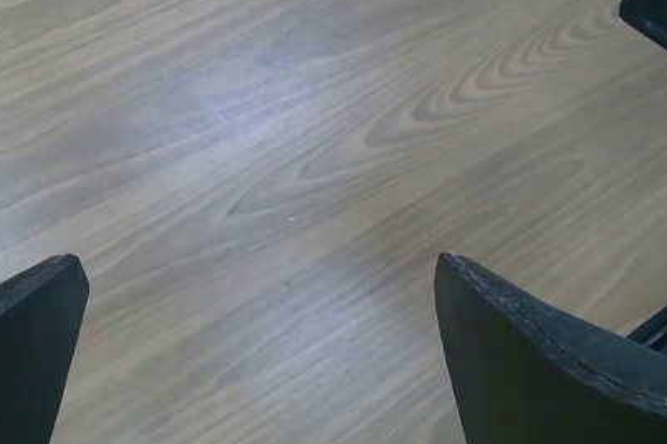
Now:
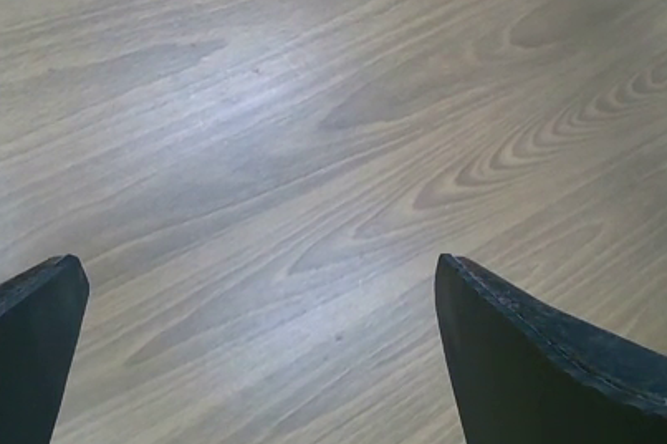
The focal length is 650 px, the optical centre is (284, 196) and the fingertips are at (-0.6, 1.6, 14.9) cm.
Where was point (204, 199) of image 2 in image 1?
[130, 141]
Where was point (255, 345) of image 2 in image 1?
[194, 291]
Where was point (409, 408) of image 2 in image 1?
[372, 357]
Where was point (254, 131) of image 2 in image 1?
[181, 71]
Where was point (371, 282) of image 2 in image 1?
[320, 224]
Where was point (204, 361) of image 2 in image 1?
[137, 310]
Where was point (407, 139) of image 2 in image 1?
[354, 74]
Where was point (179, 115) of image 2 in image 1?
[101, 56]
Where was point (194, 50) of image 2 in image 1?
out of view
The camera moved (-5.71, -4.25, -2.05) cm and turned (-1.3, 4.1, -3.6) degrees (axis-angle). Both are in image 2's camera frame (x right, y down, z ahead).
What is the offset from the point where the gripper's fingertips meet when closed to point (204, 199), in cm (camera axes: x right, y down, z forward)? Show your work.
Match in image 1: (130, 141)
Lens distortion: small
With the camera's turn undone = (130, 141) rotated by (1.3, -4.1, 3.6) degrees = (84, 114)
Shift in x = 84 - 204 = -120 px
Pixels from centre = 84 - 284 = -200 px
Depth = (focal length * move right - pixels from centre * move ahead) / shift = (650 * (-5.71) - (-200) * (-2.05)) / (-120) = (-3711.5 - 410) / (-120) = -4121.5 / (-120) = 34.3 cm
Right of the camera = (x - centre x) * depth / focal length = (204 - 284) * 34.3 / 650 = -4.2 cm
Down from the camera = (y - centre y) * depth / focal length = (199 - 196) * 34.3 / 650 = 0.2 cm
Offset = (right, down, depth) - fingertips = (-4.2, 0.2, 34.3) - (-0.6, 1.6, 14.9) = (-3.6, -1.4, 19.4) cm
Is that point where the fingertips would close? no
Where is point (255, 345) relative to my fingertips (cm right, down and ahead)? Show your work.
Match in image 1: (194, 291)
Lens distortion: small
With the camera's turn undone = (194, 291) rotated by (1.3, -4.1, 3.6) degrees = (141, 270)
Shift in x = 141 - 255 = -114 px
Pixels from centre = 141 - 284 = -143 px
Depth = (focal length * move right - pixels from centre * move ahead) / shift = (650 * (-5.71) - (-143) * (-2.05)) / (-114) = (-3711.5 - 293.15) / (-114) = -4004.65 / (-114) = 35.1 cm
Right of the camera = (x - centre x) * depth / focal length = (255 - 284) * 35.1 / 650 = -1.6 cm
Down from the camera = (y - centre y) * depth / focal length = (345 - 196) * 35.1 / 650 = 8.0 cm
Offset = (right, down, depth) - fingertips = (-1.6, 8.0, 35.1) - (-0.6, 1.6, 14.9) = (-1.0, 6.4, 20.2) cm
Is that point where the fingertips would close? no
